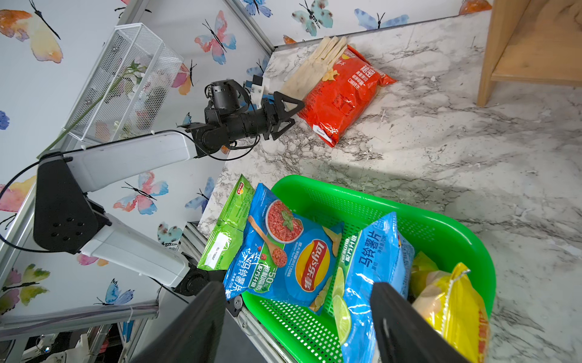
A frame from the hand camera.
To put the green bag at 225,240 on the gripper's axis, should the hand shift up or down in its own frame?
down
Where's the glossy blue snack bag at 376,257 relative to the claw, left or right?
right
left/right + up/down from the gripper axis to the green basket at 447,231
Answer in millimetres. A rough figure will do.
right: 201, then down: 87
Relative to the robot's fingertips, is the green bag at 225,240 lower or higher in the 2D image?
higher
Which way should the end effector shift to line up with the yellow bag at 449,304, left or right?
right
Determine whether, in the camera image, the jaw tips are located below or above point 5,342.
above
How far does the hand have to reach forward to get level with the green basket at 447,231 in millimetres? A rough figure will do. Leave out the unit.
149
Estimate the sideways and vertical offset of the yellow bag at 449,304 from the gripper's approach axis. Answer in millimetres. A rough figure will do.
right: 123, then down: 65
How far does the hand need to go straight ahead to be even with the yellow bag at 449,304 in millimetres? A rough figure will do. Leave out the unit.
41
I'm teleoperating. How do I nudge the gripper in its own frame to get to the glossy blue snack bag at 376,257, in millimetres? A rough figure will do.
right: 88, then down: 77, then forward: 96
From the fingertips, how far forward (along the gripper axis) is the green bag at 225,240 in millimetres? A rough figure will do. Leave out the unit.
208
